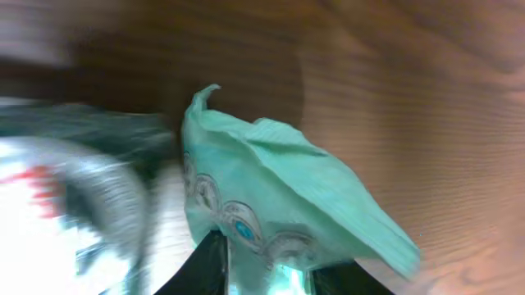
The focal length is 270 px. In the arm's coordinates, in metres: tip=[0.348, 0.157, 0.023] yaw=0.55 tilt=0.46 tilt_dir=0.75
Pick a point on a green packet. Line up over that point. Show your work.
Green packet: pixel (271, 188)
Going straight down, the gripper lands at: (228, 200)
Error right in the picture ≈ -0.002 m
Error up in the picture ≈ 0.028 m
Picture right, in the arm's axes = (cos(yaw), sin(yaw)) = (cos(0.55), sin(0.55)) = (0.853, 0.523)
Picture up, in the arm's axes = (-sin(yaw), cos(yaw)) = (-0.523, 0.853)
Move = error right * picture right + error up * picture up = -0.002 * (0.853, 0.523) + 0.028 * (-0.523, 0.853) = (-0.016, 0.023) m
New position = tip + move = (0.348, 0.157) + (-0.016, 0.023) = (0.332, 0.180) m
Length of the move = sqrt((-0.016)^2 + 0.023^2) = 0.028 m
Lined up before the move (within 0.02 m)? 0.028 >= 0.02, so no
